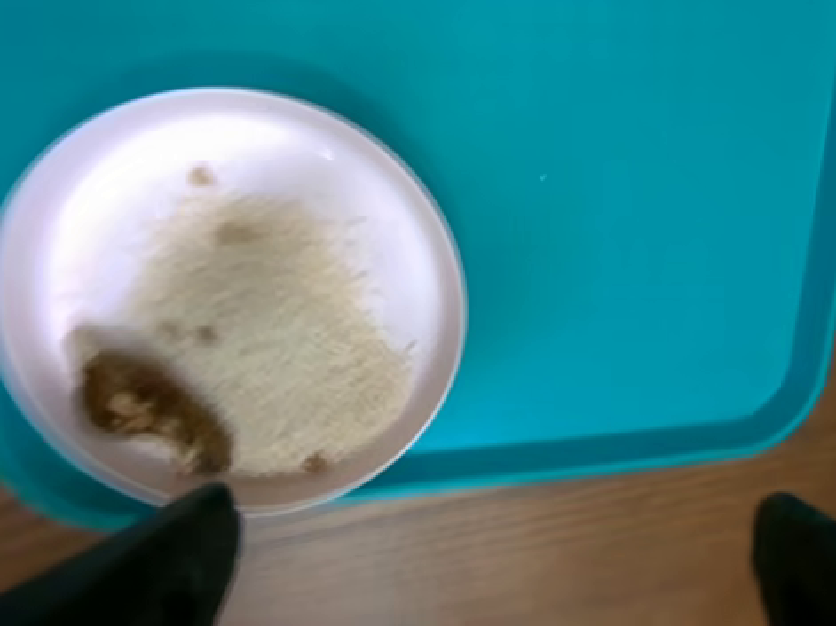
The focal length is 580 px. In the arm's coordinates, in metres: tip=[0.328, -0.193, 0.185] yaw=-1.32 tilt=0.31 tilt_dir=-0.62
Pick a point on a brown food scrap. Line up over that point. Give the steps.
Brown food scrap: at (135, 399)
Going straight down, the gripper lands at: (404, 285)
Offset right in the image ~ -0.113 m
Offset up in the image ~ -0.040 m
Image right, in the arm's axes = (cos(yaw), sin(yaw)) = (cos(-1.32), sin(-1.32)) = (0.248, -0.969)
Image up, in the arm's axes = (-sin(yaw), cos(yaw)) = (0.969, 0.248)
Move = offset right * image right + offset up * image up = -0.113 * (0.248, -0.969) + (-0.040) * (0.969, 0.248) = (-0.067, 0.100) m
Target = tip + move = (0.328, -0.193) + (-0.067, 0.100) = (0.261, -0.093) m
Distance to move = sqrt((-0.067)**2 + 0.100**2) = 0.120 m
Lined up to begin with (within 0.02 m)? 0.120 >= 0.02, so no
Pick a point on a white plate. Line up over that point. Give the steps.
White plate: at (274, 148)
Going straight down, the gripper lands at: (404, 285)
Offset right in the image ~ -0.051 m
Offset up in the image ~ 0.059 m
Image right, in the arm's axes = (cos(yaw), sin(yaw)) = (cos(-1.32), sin(-1.32)) = (0.248, -0.969)
Image up, in the arm's axes = (-sin(yaw), cos(yaw)) = (0.969, 0.248)
Move = offset right * image right + offset up * image up = -0.051 * (0.248, -0.969) + 0.059 * (0.969, 0.248) = (0.045, 0.064) m
Target = tip + move = (0.328, -0.193) + (0.045, 0.064) = (0.373, -0.129) m
Distance to move = sqrt(0.045**2 + 0.064**2) = 0.078 m
Lined up to begin with (within 0.02 m)? 0.078 >= 0.02, so no
